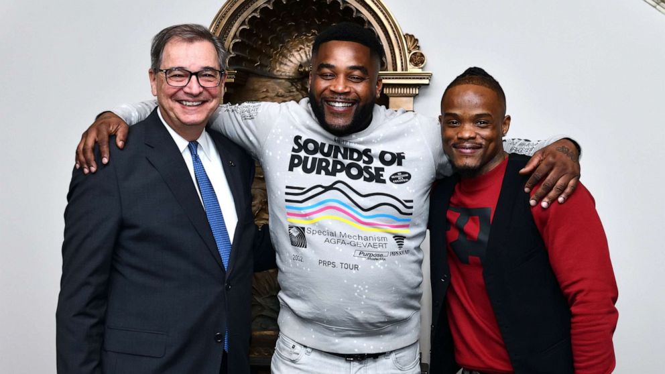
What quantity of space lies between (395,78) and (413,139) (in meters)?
0.85

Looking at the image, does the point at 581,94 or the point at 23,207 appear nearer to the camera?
the point at 581,94

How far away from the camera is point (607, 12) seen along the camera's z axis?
2605 millimetres

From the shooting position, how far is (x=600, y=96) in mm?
2625

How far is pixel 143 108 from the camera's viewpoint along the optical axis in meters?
1.90

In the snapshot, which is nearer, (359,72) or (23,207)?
(359,72)

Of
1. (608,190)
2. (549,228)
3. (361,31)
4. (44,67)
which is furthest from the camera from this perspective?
(44,67)

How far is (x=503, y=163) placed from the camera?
1749mm

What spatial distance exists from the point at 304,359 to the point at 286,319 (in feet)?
0.44

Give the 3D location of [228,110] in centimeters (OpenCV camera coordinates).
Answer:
(-33, -25, 199)

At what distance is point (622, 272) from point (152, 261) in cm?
201

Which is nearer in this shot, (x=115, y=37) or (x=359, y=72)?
(x=359, y=72)

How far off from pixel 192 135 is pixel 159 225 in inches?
11.3

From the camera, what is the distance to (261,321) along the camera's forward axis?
120 inches

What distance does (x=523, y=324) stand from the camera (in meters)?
1.62

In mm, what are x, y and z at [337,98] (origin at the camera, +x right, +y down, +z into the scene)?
(14, -254, 1774)

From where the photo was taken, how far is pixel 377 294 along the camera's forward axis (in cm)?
175

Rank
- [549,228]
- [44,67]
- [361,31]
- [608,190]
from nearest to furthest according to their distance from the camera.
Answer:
[549,228] < [361,31] < [608,190] < [44,67]

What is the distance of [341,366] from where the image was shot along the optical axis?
5.80 feet

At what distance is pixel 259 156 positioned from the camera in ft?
6.33

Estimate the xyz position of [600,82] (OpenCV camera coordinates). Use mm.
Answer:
(1135, -444, 2625)

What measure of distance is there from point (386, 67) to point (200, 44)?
48.0 inches

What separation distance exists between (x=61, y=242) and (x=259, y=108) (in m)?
1.79
